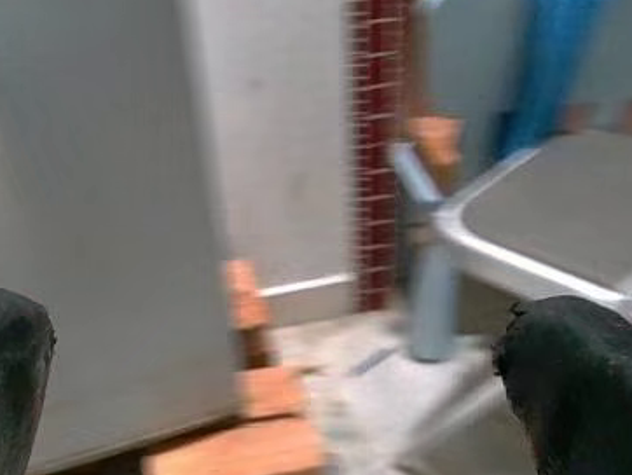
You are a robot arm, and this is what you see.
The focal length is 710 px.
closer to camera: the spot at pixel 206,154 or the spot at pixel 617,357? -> the spot at pixel 617,357
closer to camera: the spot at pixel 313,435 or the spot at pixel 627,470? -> the spot at pixel 627,470
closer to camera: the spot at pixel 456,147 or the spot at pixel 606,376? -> the spot at pixel 606,376
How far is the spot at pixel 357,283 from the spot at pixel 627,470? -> about 126.5 cm
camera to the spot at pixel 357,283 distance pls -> about 133.9 cm
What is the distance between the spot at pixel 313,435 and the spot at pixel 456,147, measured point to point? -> about 48.9 cm
